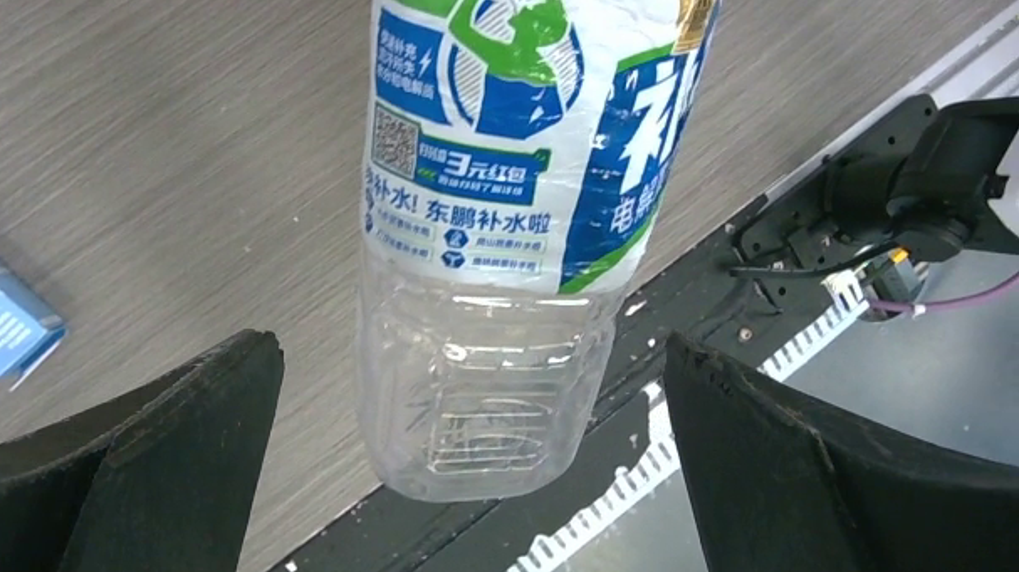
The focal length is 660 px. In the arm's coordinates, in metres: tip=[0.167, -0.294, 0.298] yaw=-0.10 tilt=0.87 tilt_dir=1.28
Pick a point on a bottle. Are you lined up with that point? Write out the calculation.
Bottle: at (546, 2)
Spot straight below the gripper: (472, 345)
Offset right in the picture ≈ 0.000 m
Offset up in the picture ≈ 0.059 m
Picture right, in the arm's axes = (cos(yaw), sin(yaw)) = (cos(-0.10), sin(-0.10)) = (0.995, -0.100)
Picture up, in the arm's axes = (-sin(yaw), cos(yaw)) = (0.100, 0.995)
Move = offset right × picture right + offset up × picture up = 0.000 × (0.995, -0.100) + 0.059 × (0.100, 0.995) = (0.006, 0.059) m
Goal = tip + move = (0.167, -0.294) + (0.006, 0.059) = (0.173, -0.235) m
Length of the move = √(0.006² + 0.059²) = 0.059 m
Lined up (within 0.02 m)? 0.059 ≥ 0.02, so no
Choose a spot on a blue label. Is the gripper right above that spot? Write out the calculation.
Blue label: at (647, 109)
Spot straight below the gripper: (472, 345)
Offset right in the picture ≈ 0.022 m
Offset up in the picture ≈ 0.046 m
Picture right, in the arm's axes = (cos(yaw), sin(yaw)) = (cos(-0.10), sin(-0.10)) = (0.995, -0.100)
Picture up, in the arm's axes = (-sin(yaw), cos(yaw)) = (0.100, 0.995)
Move = offset right × picture right + offset up × picture up = 0.022 × (0.995, -0.100) + 0.046 × (0.100, 0.995) = (0.026, 0.044) m
Goal = tip + move = (0.167, -0.294) + (0.026, 0.044) = (0.193, -0.250) m
Length of the move = √(0.026² + 0.044²) = 0.051 m
Lined up (within 0.02 m)? 0.051 ≥ 0.02, so no
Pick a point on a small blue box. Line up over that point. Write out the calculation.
Small blue box: at (5, 329)
Spot straight below the gripper: (472, 345)
Offset right in the picture ≈ -0.199 m
Offset up in the picture ≈ -0.023 m (measured parallel to the ground, though from here the point appears above the landing spot)
Picture right, in the arm's axes = (cos(yaw), sin(yaw)) = (cos(-0.10), sin(-0.10)) = (0.995, -0.100)
Picture up, in the arm's axes = (-sin(yaw), cos(yaw)) = (0.100, 0.995)
Move = offset right × picture right + offset up × picture up = -0.199 × (0.995, -0.100) + (-0.023) × (0.100, 0.995) = (-0.200, -0.003) m
Goal = tip + move = (0.167, -0.294) + (-0.200, -0.003) = (-0.033, -0.297) m
Length of the move = √((-0.200)² + (-0.003)²) = 0.200 m
Lined up already (within 0.02 m)? 0.200 ≥ 0.02, so no
